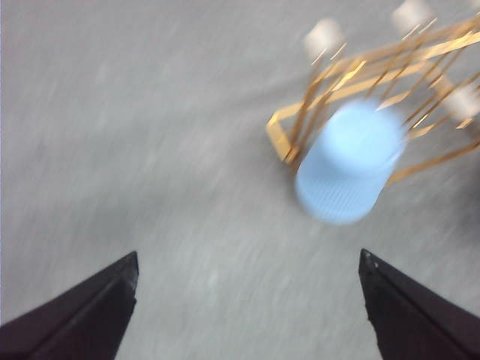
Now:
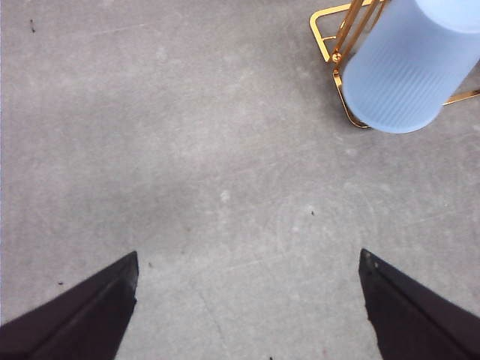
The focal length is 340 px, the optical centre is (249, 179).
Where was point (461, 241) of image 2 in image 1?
hidden
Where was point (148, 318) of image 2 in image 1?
out of view
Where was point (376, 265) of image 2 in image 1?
on the gripper
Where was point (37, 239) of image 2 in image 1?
hidden
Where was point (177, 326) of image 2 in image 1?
out of view
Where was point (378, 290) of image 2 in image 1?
on the gripper
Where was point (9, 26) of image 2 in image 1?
[19, 142]
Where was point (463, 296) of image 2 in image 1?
hidden
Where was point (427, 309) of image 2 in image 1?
on the gripper
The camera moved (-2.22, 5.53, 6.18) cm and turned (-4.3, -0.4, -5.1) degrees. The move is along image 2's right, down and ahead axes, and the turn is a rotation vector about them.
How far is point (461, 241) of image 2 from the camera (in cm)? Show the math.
In image 1: hidden, so can't triangulate
Estimated depth: about 30.8 cm
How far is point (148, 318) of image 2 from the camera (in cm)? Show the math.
In image 1: out of view, so can't triangulate
Estimated depth: about 28.1 cm
